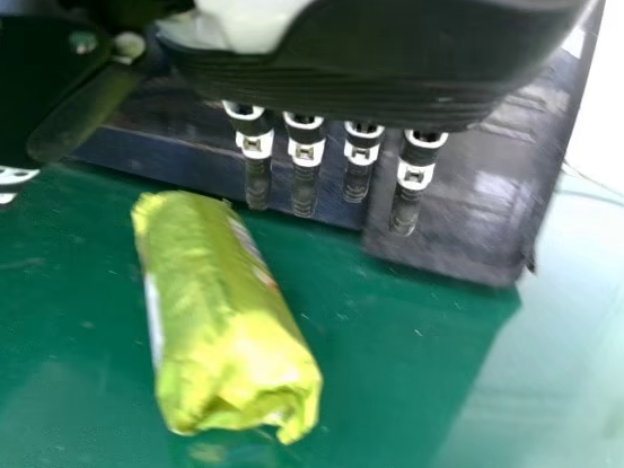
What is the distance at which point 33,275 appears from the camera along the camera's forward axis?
0.689 ft

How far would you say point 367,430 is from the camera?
0.17 m

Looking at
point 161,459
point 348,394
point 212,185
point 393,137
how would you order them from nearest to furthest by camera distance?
point 161,459, point 348,394, point 393,137, point 212,185

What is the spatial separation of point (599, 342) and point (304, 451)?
201 millimetres

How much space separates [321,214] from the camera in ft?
0.99

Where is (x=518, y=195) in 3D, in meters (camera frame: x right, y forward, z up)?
(0.123, 0.232, 0.023)

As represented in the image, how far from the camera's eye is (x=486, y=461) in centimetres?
15.5

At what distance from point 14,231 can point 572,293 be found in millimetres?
390

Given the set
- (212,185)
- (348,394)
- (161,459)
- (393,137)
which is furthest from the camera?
(212,185)

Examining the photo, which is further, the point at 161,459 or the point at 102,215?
the point at 102,215

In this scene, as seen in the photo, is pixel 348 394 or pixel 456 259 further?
pixel 456 259

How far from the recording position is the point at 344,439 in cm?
16.1

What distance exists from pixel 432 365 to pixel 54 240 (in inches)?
9.22

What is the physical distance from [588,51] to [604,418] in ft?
0.66

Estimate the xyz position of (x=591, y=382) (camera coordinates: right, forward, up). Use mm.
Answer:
(156, 197, -86)

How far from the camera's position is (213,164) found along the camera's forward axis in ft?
0.97

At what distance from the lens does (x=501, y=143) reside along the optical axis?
222 mm

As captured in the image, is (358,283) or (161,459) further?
(358,283)

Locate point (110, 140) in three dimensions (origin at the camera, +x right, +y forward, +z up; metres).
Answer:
(-0.156, 0.302, 0.071)

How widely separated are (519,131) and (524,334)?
12.1 centimetres

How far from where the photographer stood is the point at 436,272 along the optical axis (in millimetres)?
265

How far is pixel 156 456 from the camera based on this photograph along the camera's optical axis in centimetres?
14.1

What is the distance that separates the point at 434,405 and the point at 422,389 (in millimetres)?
10
